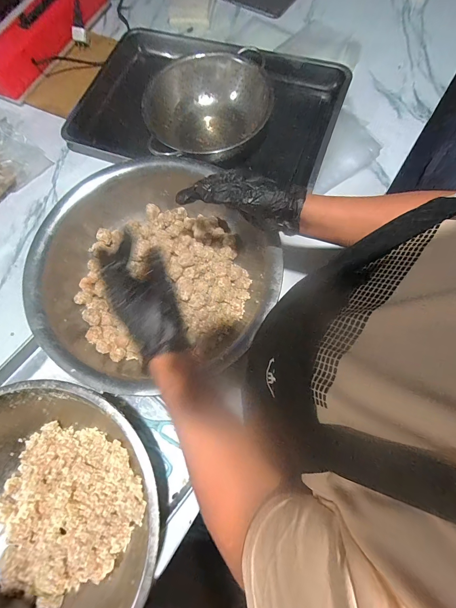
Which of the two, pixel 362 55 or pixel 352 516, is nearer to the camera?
pixel 352 516

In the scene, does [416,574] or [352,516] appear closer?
[416,574]

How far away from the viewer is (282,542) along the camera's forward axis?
0.627 feet

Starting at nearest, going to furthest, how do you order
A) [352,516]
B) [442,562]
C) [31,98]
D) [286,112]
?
1. [442,562]
2. [352,516]
3. [286,112]
4. [31,98]

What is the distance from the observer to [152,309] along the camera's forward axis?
0.286m

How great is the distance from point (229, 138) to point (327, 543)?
71.0cm

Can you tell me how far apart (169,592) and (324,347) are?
2.103ft

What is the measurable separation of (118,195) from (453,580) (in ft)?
2.078

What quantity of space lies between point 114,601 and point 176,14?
1.206 m

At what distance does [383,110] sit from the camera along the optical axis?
0.664m

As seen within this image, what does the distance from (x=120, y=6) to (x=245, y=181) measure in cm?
88.0

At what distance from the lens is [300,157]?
643 mm

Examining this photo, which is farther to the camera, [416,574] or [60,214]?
[60,214]

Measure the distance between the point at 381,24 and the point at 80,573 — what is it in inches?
49.62

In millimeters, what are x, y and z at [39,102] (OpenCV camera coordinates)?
(-486, -521, 721)

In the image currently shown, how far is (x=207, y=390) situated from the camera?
1.496 ft

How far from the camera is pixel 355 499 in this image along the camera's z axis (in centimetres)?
14.8

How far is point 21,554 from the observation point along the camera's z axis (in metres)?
0.421

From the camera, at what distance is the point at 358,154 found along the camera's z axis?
620 mm

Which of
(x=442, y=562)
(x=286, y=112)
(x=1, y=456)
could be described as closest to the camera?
(x=442, y=562)

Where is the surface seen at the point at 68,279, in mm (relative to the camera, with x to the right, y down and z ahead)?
(-308, -48, 544)

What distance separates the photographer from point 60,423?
1.582 feet

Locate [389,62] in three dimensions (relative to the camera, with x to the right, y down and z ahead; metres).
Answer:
(0.392, -0.587, 0.691)
